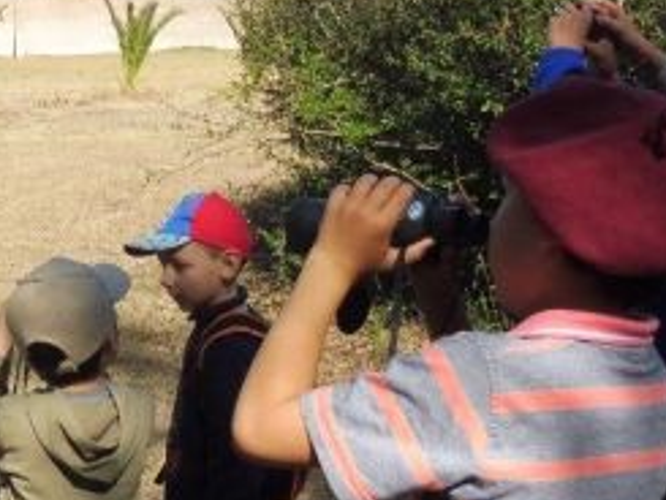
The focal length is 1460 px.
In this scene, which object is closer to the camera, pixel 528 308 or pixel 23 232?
pixel 528 308

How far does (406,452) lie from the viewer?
1785mm

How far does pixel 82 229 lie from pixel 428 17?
5.00 meters

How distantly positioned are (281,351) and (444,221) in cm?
38

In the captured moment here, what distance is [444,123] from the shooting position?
766 cm

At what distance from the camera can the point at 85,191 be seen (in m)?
13.9

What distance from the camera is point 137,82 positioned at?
1109 inches

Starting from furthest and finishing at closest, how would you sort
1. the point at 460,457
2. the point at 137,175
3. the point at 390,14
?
the point at 137,175 > the point at 390,14 > the point at 460,457

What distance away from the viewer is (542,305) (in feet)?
6.29

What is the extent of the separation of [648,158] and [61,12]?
47.3 meters

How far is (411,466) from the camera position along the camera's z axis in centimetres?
179

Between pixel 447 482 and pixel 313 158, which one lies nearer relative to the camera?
pixel 447 482

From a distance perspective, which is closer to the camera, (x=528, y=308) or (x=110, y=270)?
(x=528, y=308)

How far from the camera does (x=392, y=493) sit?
5.79ft

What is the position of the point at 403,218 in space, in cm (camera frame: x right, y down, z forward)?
(9, -4, 197)

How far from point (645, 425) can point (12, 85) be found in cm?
2952

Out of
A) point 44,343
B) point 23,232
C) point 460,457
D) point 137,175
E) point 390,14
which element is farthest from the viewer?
point 137,175

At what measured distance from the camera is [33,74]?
34.4 metres

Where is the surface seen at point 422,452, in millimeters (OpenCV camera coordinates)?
(108, 246, 1791)

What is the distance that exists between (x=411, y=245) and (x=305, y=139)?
21.8ft

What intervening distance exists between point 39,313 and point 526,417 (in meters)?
1.56

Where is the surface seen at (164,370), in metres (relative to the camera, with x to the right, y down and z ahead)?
(-0.88, 0.63, 7.56)

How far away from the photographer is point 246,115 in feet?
33.8
